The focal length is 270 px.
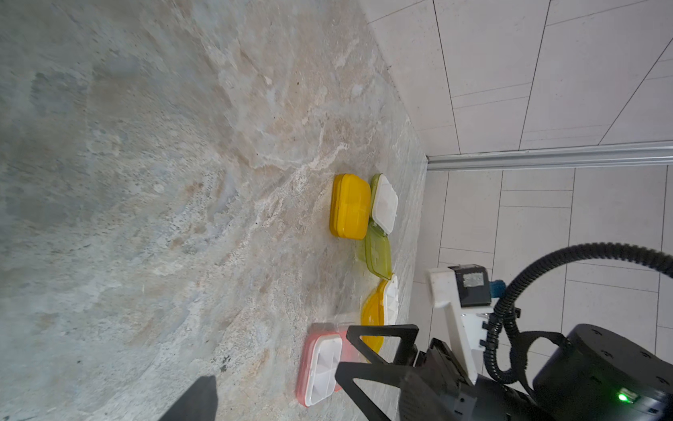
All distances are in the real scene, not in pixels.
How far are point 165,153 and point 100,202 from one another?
40mm

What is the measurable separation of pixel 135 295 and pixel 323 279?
0.195 m

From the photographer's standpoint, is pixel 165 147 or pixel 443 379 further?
pixel 443 379

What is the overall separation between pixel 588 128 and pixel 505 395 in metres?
0.552

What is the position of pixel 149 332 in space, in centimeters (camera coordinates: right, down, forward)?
(-10.3, 6.3, 13.4)

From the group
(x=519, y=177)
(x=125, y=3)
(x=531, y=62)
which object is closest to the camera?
(x=125, y=3)

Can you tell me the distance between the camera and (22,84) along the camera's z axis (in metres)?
0.094

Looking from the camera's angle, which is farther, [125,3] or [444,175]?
[444,175]

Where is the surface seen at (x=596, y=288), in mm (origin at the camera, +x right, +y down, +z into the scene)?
(523, 151, 599)

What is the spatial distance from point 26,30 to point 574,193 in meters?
0.835

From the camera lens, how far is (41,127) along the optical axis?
98 mm

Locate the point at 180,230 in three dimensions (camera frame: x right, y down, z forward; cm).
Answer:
(-9.3, 1.1, 14.9)

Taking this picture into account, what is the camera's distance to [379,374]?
0.738 feet

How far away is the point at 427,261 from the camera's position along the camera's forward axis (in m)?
0.751

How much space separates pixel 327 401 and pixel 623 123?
0.671m

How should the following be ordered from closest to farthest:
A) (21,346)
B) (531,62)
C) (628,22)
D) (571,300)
(21,346), (628,22), (531,62), (571,300)

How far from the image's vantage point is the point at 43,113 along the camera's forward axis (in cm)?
9.9

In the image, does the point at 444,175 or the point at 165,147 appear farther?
the point at 444,175

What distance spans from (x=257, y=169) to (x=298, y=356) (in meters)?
0.177

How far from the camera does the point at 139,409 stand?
0.129 m

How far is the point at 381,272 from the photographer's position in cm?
42.4

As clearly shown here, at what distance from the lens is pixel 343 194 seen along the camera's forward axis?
0.306 m

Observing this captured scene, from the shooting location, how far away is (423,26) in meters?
0.405
